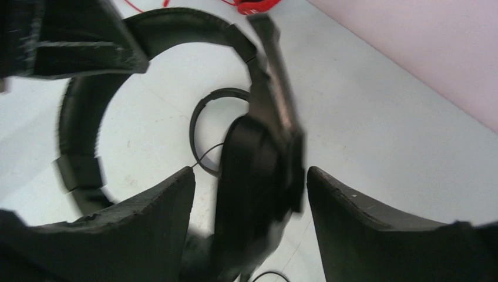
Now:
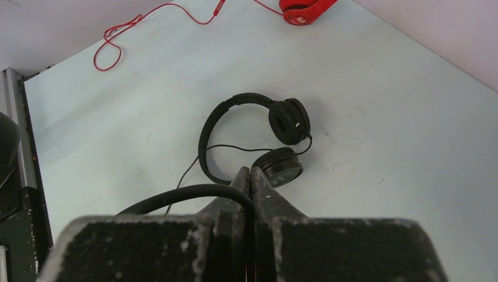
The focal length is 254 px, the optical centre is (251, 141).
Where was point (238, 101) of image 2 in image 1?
[214, 96]
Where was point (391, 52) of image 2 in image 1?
[332, 39]
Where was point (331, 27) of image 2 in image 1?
[279, 17]
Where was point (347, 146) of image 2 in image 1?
[314, 124]
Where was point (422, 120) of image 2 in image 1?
[363, 96]
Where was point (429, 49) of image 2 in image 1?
[357, 36]
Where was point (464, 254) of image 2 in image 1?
[401, 187]
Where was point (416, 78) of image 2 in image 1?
[352, 61]
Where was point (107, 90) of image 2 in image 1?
[52, 98]
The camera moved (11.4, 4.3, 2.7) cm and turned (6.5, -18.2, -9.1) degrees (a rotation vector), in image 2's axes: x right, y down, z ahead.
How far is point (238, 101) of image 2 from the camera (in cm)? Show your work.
In image 1: (214, 96)
Lens distortion: small
With the camera's turn undone = (214, 96) rotated by (-6.5, 18.2, 9.1) degrees = (300, 126)
Shift in x = 300 - 238 = 62 px
Pixels from centre = 300 - 251 = 49 px
Depth = (focal length * move right - pixels from centre * move ahead) / shift = (254 * 11.4 - 49 * 2.7) / 62 = (2895.6 - 132.3) / 62 = 2763.3 / 62 = 44.6 cm
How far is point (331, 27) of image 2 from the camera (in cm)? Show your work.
In image 1: (279, 17)
Lens distortion: small
With the camera's turn undone = (279, 17) rotated by (-6.5, 18.2, 9.1) degrees = (382, 53)
Shift in x = 382 - 331 = 51 px
Pixels from centre = 382 - 251 = 131 px
Depth = (focal length * move right - pixels from centre * move ahead) / shift = (254 * 11.4 - 131 * 2.7) / 51 = (2895.6 - 353.7) / 51 = 2541.9 / 51 = 49.8 cm
